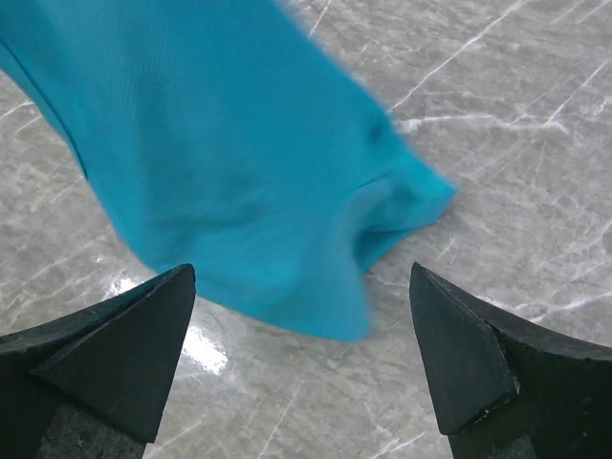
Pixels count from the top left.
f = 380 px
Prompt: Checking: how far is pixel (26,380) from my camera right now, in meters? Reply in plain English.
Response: Relative to the camera, pixel (26,380) sits at a depth of 0.064 meters.

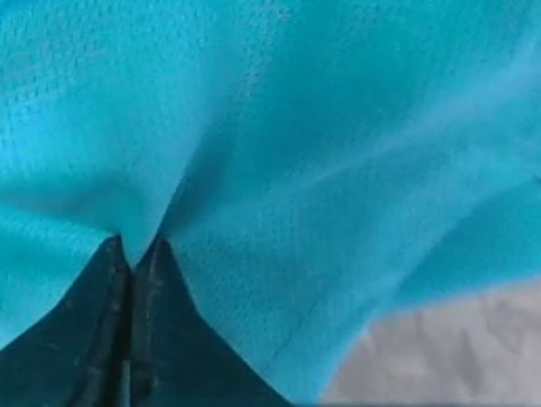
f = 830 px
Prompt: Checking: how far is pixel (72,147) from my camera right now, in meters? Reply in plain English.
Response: Relative to the camera, pixel (72,147) sits at a depth of 0.130 meters.

